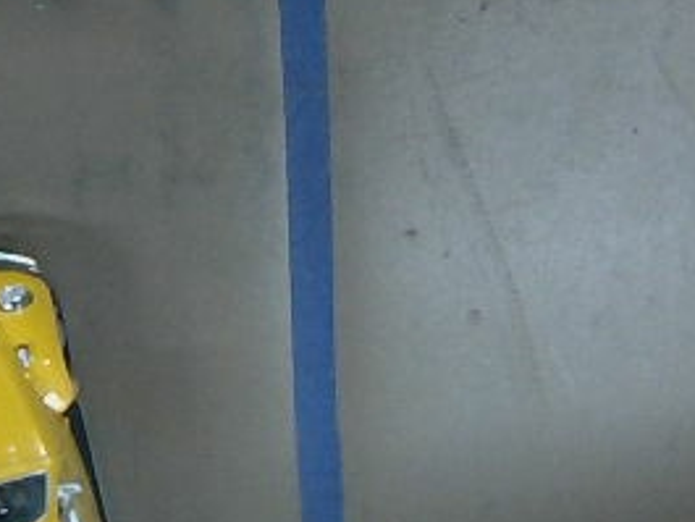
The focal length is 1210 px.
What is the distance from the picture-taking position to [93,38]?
0.832ft

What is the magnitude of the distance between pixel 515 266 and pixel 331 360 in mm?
49

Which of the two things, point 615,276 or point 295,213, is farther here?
point 615,276

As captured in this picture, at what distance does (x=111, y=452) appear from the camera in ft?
0.94

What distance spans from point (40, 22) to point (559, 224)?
0.13 meters

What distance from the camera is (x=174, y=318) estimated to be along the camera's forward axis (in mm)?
278

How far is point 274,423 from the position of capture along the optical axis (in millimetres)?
291

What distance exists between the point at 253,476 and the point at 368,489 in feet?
0.09

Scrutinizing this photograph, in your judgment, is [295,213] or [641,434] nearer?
[295,213]

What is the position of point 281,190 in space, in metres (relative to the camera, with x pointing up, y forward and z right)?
(0.016, 0.273, -0.015)

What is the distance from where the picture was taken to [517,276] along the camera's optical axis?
0.29 m

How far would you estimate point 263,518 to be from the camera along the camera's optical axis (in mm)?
299

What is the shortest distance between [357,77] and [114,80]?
0.05 m

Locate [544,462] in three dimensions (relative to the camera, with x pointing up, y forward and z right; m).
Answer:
(-0.050, 0.309, 0.049)

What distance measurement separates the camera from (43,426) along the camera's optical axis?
25.3 cm

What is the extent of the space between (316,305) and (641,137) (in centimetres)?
8.6

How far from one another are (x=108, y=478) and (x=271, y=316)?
0.05m

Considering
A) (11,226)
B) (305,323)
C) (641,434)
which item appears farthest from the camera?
(641,434)

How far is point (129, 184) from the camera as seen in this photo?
0.872 feet

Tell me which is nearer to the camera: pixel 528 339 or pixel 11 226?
pixel 11 226

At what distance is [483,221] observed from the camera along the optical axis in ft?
0.93

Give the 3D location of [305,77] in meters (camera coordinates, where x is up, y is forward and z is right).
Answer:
(0.041, 0.265, -0.009)

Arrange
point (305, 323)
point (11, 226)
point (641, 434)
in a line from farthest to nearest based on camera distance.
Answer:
1. point (641, 434)
2. point (305, 323)
3. point (11, 226)
